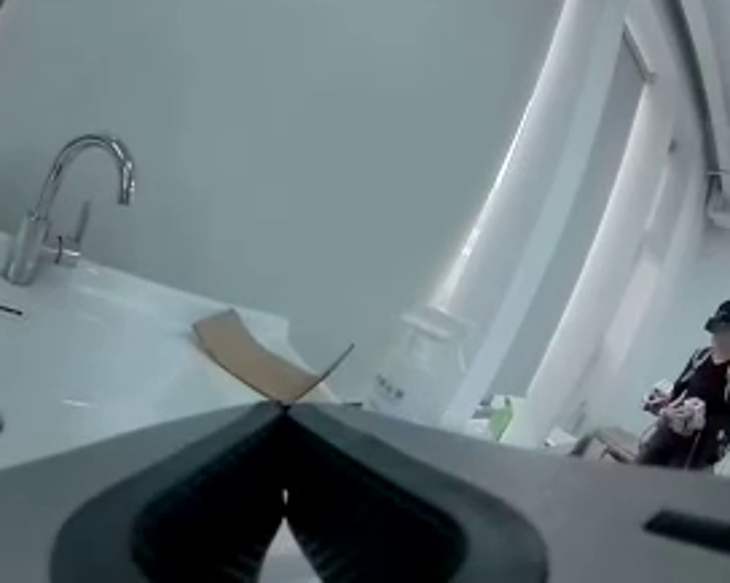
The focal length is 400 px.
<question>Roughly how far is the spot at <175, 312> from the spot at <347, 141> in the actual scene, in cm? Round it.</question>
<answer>65</answer>
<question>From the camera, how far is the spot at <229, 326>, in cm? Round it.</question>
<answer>71</answer>
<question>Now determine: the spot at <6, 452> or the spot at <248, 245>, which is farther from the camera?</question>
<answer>spot at <248, 245></answer>
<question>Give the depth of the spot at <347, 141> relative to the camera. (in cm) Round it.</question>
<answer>103</answer>
